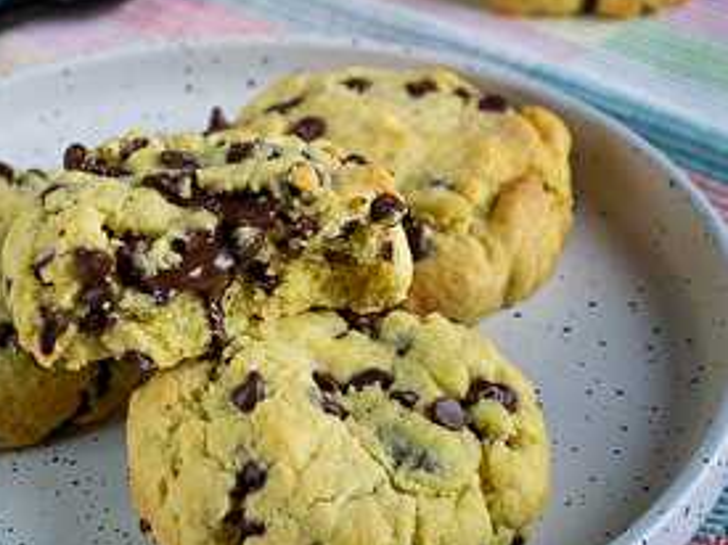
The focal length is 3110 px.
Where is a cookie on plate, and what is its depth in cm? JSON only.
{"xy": [340, 461], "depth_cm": 61.9}
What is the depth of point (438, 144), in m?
0.712
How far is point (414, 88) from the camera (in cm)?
73.1
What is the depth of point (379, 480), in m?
0.619
